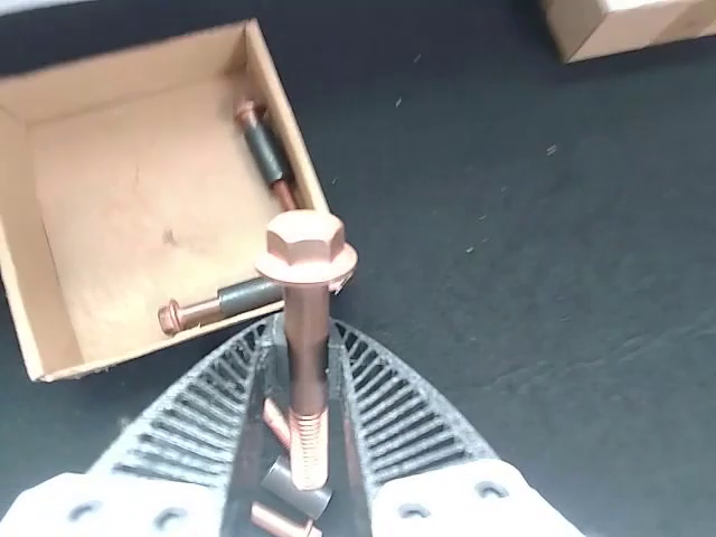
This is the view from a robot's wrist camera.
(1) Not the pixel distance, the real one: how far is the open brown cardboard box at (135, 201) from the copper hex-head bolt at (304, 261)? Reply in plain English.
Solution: Around 209 millimetres.
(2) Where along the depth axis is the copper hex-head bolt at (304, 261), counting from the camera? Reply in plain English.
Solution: The camera is 111 millimetres from the copper hex-head bolt at (304, 261).
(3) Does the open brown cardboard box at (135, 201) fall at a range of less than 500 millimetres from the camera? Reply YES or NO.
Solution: YES.
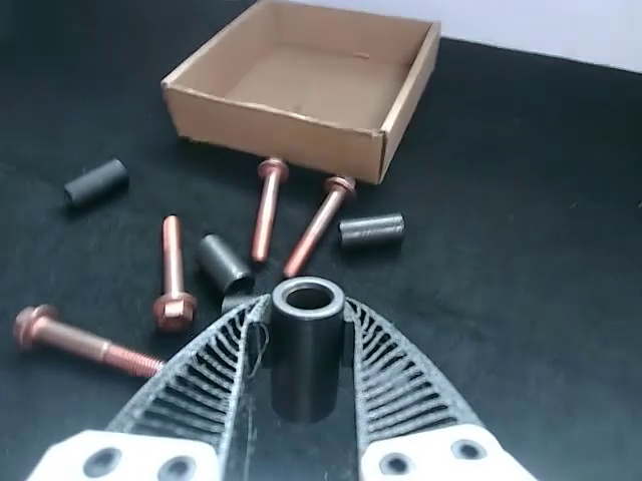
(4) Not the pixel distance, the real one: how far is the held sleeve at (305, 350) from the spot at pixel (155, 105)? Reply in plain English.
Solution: Around 316 millimetres.
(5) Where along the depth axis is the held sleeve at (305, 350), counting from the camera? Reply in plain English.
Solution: The camera is 116 millimetres from the held sleeve at (305, 350).
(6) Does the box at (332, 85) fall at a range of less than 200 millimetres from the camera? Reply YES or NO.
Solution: NO.
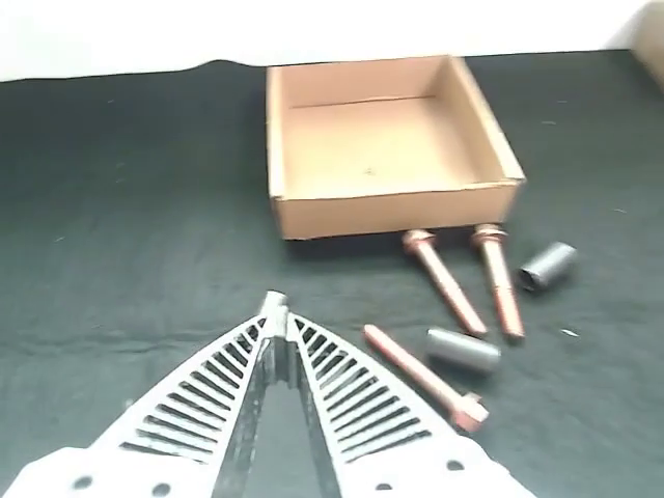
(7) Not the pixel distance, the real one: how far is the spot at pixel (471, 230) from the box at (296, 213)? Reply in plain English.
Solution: Around 123 millimetres.
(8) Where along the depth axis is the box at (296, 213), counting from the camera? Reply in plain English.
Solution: The camera is 290 millimetres from the box at (296, 213).
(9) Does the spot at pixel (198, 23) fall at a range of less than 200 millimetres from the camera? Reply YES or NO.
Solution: NO.
